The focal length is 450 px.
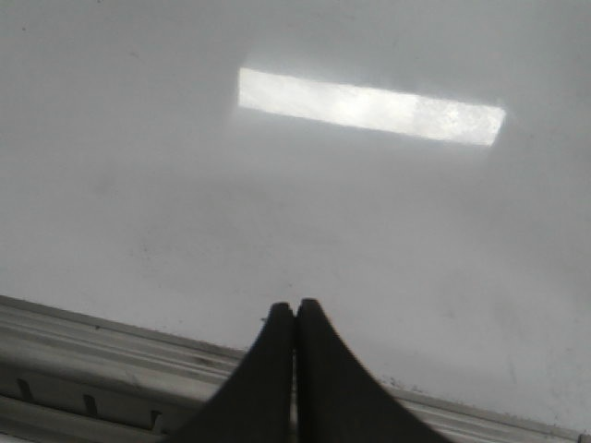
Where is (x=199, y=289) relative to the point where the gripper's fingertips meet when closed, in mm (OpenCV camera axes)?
(-51, 7, 110)

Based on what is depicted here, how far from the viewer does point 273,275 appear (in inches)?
9.03

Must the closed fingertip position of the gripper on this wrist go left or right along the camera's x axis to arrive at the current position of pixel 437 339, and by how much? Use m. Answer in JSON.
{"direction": "right", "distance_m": 0.067}

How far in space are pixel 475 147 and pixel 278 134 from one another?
0.326ft

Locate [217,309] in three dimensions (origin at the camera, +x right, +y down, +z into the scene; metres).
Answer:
(-0.041, 0.049, 0.227)

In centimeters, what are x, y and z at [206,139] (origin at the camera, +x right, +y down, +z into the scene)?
(-4.7, -3.7, 23.0)

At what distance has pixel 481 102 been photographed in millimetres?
228

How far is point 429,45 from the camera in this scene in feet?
0.737

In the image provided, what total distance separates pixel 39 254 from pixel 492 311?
225mm

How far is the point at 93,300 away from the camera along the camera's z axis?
0.222 metres

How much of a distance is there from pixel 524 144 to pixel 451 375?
119mm

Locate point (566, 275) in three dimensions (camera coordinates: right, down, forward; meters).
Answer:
(0.130, 0.031, 0.222)

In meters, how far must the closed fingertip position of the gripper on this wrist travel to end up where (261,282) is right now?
0.114

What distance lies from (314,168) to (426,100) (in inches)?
2.60

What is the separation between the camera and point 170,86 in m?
0.228

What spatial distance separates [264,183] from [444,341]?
0.389ft

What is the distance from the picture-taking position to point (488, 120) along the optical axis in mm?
228

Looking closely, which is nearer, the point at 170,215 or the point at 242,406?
the point at 242,406

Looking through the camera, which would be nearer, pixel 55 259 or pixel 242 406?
pixel 242 406

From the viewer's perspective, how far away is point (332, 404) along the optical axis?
0.229ft

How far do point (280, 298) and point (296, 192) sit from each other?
0.179ft

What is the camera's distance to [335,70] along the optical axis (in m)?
0.229

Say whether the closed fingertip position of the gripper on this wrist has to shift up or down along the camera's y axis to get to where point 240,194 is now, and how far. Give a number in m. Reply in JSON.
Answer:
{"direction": "up", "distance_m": 0.041}

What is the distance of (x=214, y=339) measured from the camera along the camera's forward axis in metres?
0.226

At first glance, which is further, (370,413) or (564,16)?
(564,16)
